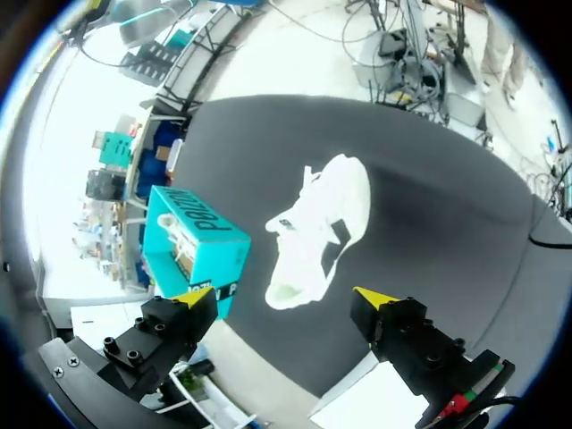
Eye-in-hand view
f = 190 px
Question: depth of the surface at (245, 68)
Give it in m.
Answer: Close to 1.77 m.

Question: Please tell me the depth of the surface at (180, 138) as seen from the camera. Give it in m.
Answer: Close to 2.16 m.

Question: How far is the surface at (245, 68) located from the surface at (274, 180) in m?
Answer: Approximately 2.28 m.

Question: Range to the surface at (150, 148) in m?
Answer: Around 1.99 m.

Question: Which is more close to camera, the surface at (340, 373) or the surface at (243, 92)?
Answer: Pretty sure it's the surface at (340, 373).

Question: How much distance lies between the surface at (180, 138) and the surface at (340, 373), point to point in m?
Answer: About 2.85 m apart.

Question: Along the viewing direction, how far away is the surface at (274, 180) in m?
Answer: 0.44 m, roughly.

